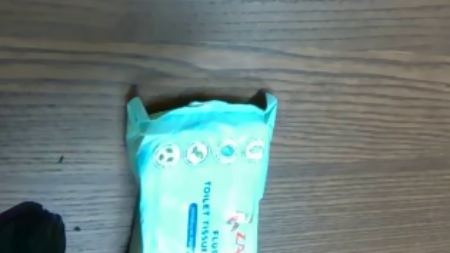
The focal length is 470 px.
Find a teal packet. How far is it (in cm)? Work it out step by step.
Location: (197, 145)
Opposite edges: (139, 205), (258, 209)
Size in the image = √((258 - 139)² + (209 - 205)²) = 119 px
Actual size ≈ 6.3 cm
Distance from the camera = focal length · actual size / size in the image = 470 · 6.3 / 119 = 24.9 cm
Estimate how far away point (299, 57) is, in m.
0.258
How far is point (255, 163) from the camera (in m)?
0.248
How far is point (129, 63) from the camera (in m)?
0.229
